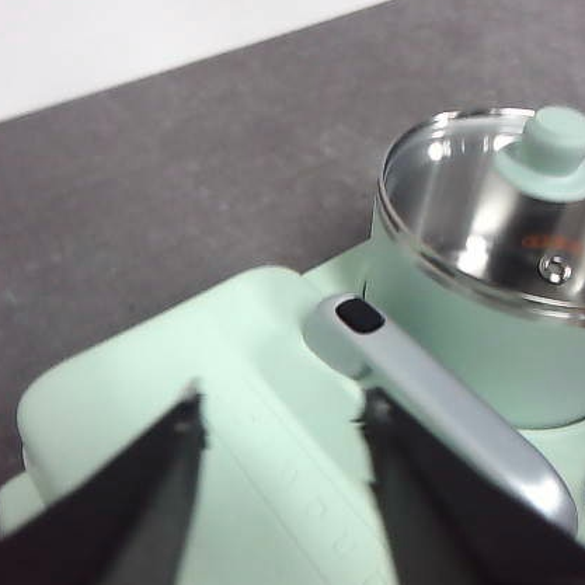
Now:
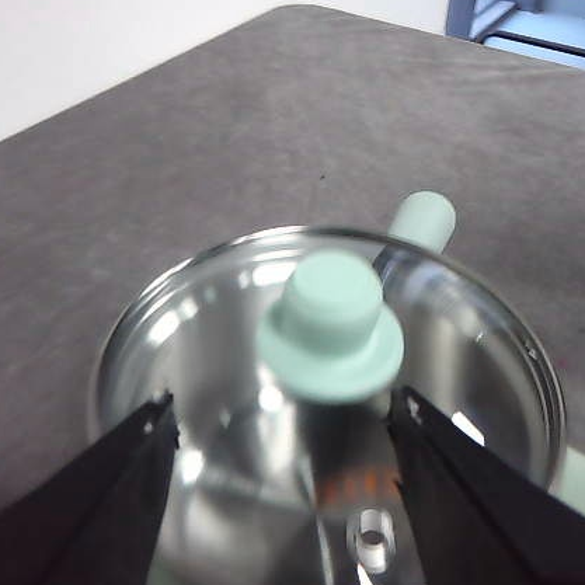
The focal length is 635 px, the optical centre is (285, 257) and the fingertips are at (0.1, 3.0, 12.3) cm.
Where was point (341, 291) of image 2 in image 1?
[569, 126]
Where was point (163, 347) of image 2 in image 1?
[426, 169]
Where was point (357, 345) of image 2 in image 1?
[567, 171]
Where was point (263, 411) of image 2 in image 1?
[475, 232]
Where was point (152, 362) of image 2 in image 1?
[417, 178]
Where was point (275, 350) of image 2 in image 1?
[509, 166]
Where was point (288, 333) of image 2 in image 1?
[519, 157]
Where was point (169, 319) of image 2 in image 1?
[433, 149]
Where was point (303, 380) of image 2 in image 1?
[527, 184]
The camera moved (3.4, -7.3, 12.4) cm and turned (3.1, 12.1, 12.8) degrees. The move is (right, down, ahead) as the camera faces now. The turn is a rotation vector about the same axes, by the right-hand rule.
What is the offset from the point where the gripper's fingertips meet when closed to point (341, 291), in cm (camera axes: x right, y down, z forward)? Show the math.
In image 1: (569, 126)
Lens distortion: small
Corrected for the turn = (569, 126) rotated by (-3.1, -12.1, -12.8) degrees = (390, 127)
Shift in y = 127 − 291 = -164 px
Pixels from centre = 127 − 257 = -130 px
Depth = (focal length × move down − pixels from centre × move ahead) / shift = (635 × (-7.3) − (-130) × 12.4) / (-164) = (-4635.5 − (-1612)) / (-164) = -3023.5 / (-164) = 18.4 cm
Right of the camera = (x − centre x) × depth / focal length = (341 − 285) × 18.4 / 635 = 1.6 cm
Down from the camera = (y − centre y) × depth / focal length = (291 − 257) × 18.4 / 635 = 1.0 cm
Offset = (right, down, depth) − fingertips = (1.6, 1.0, 18.4) − (0.1, 3.0, 12.3) = (1.5, -2.0, 6.1) cm
Between the fingers? no
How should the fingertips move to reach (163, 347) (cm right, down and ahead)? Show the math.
In image 1: (426, 169)
Lens distortion: small
Corrected for the turn = (426, 169) rotated by (-3.1, -12.1, -12.8) degrees = (272, 192)
Shift in y = 192 − 347 = -155 px
Pixels from centre = 192 − 257 = -65 px
Depth = (focal length × move down − pixels from centre × move ahead) / shift = (635 × (-7.3) − (-65) × 12.4) / (-155) = (-4635.5 − (-806)) / (-155) = -3829.5 / (-155) = 24.7 cm
Right of the camera = (x − centre x) × depth / focal length = (163 − 285) × 24.7 / 635 = -4.7 cm
Down from the camera = (y − centre y) × depth / focal length = (347 − 257) × 24.7 / 635 = 3.5 cm
Offset = (right, down, depth) − fingertips = (-4.7, 3.5, 24.7) − (0.1, 3.0, 12.3) = (-4.8, 0.5, 12.4) cm
Between the fingers? no
